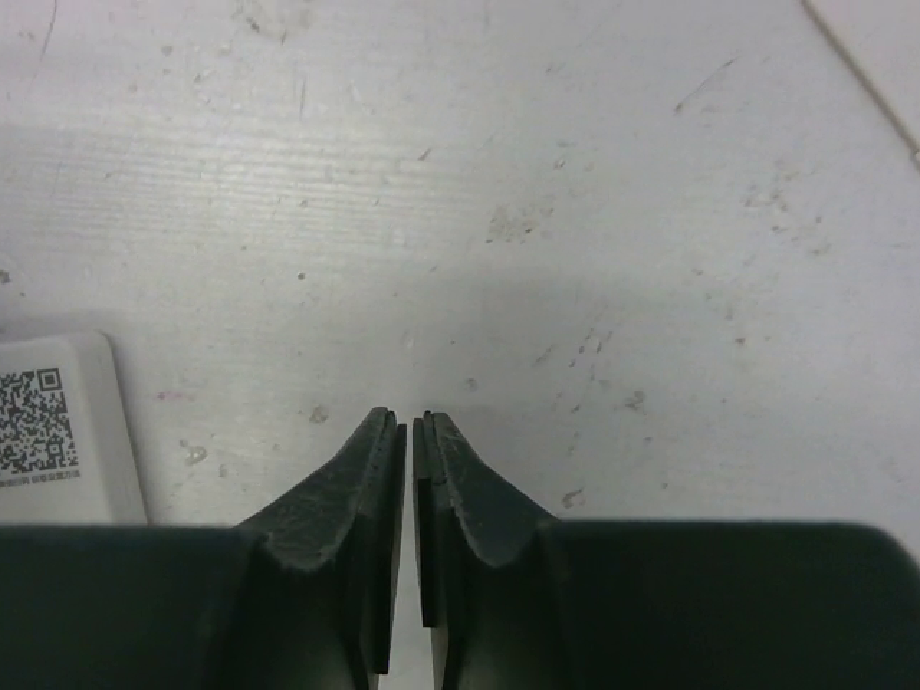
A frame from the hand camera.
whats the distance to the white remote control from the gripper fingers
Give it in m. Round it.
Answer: 0.09 m.
